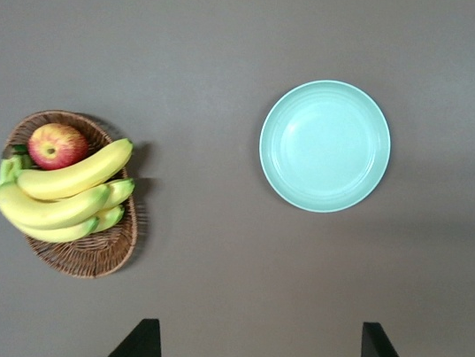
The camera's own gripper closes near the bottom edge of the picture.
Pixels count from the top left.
The sideways correction needed to align the end effector with the plate at (325,145) is 76 millimetres to the right.
In gripper coordinates, the vertical delta from the gripper's pointing axis to the plate at (325,145) is 133 millimetres up.
In the gripper's forward direction, the gap from the tips to the plate at (325,145) measures 393 millimetres.
